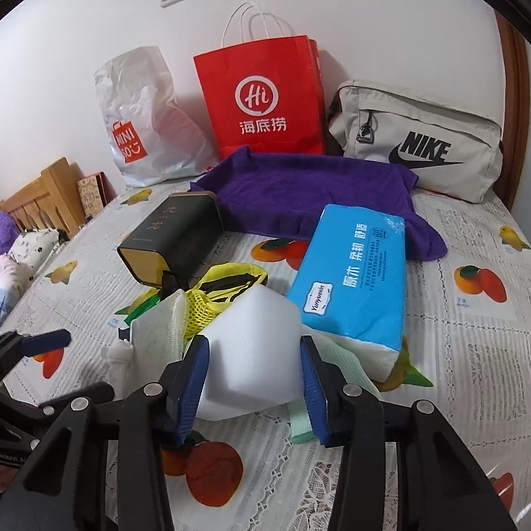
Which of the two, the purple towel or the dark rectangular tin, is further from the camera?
purple towel

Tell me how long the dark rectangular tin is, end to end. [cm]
14.0

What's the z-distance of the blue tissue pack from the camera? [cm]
17.7

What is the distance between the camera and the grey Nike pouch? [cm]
30.4

